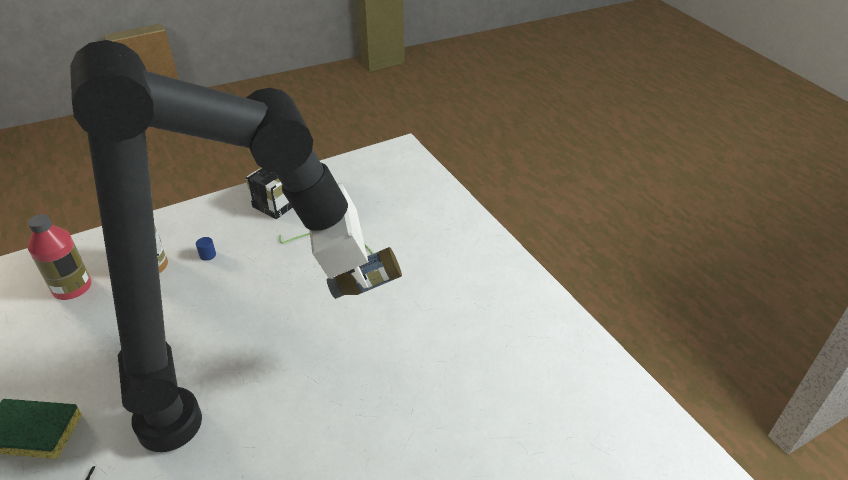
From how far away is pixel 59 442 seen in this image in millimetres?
890

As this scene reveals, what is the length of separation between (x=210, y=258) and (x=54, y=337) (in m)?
0.271

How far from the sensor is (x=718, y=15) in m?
3.841

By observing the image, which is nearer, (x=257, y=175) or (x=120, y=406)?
(x=120, y=406)

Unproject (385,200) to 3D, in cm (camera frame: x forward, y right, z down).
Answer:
(130.8, -7.6, -7.8)

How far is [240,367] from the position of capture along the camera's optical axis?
3.294ft

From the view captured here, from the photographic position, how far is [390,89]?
3.367 m

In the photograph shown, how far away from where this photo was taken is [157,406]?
2.765 ft

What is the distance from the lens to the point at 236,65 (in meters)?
3.382

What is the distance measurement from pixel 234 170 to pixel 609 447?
228.9cm

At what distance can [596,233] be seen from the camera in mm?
2534

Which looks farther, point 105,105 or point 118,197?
point 118,197

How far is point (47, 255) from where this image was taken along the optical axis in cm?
104.4

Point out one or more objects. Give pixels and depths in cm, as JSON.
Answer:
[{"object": "cylinder", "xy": [205, 248], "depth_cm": 116.1}]

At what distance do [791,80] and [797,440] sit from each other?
231.7 centimetres

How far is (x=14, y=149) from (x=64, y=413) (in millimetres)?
2531

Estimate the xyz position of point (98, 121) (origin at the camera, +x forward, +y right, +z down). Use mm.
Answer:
(590, -289, -105)

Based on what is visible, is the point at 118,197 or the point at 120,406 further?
the point at 120,406
